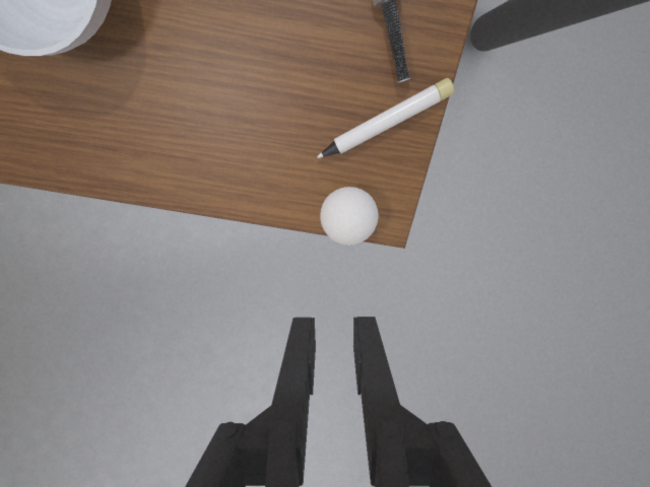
Q: Any idea how far the marker at x=390, y=118 is from the ball at x=348, y=215?
A: 0.073 m
Q: Find the distance between the ball at x=348, y=215 and the camera.
A: 0.219 m
Q: Work out how far the bolt at x=394, y=37 is from the camera's viewpoint.
A: 0.201 m
Q: The marker at x=390, y=118 — depth?
A: 0.221 m
